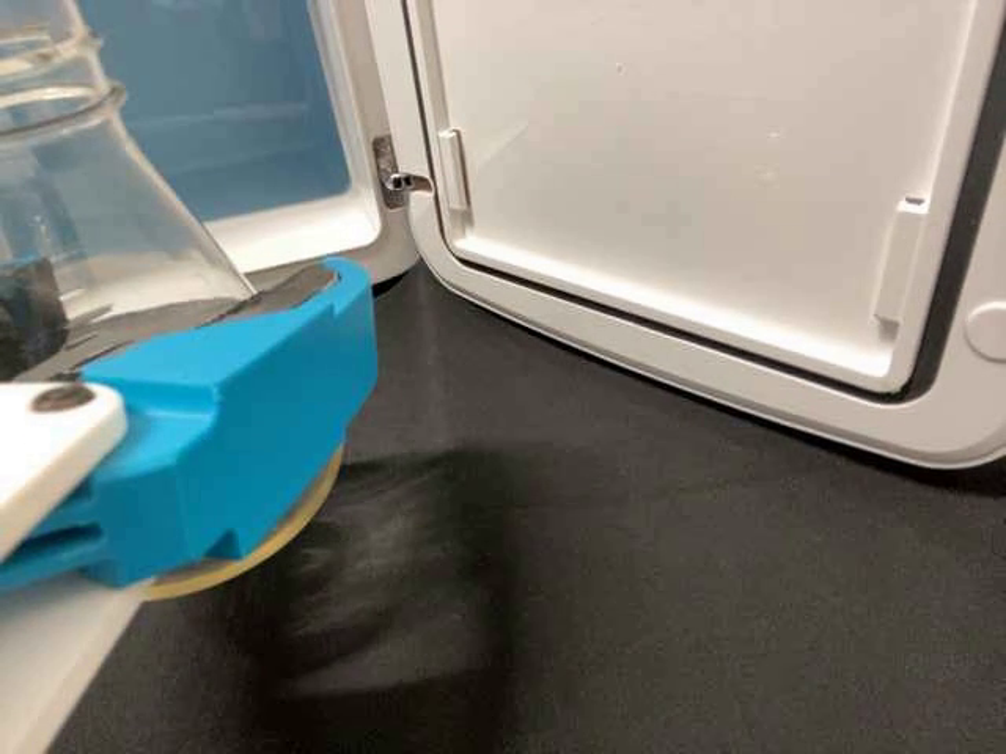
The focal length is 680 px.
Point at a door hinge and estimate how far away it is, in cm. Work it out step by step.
Pixel: (400, 184)
Edge pixels: (377, 139), (408, 194)
Apparent size = √((408 − 377)² + (194 − 139)²) = 63 px
Real size ≈ 3.1 cm
Depth = focal length × real size ÷ apparent size = 680 × 3.1 ÷ 63 = 33.5 cm
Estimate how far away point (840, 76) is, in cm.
17.5
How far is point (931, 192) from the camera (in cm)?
17.1
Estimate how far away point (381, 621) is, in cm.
19.7
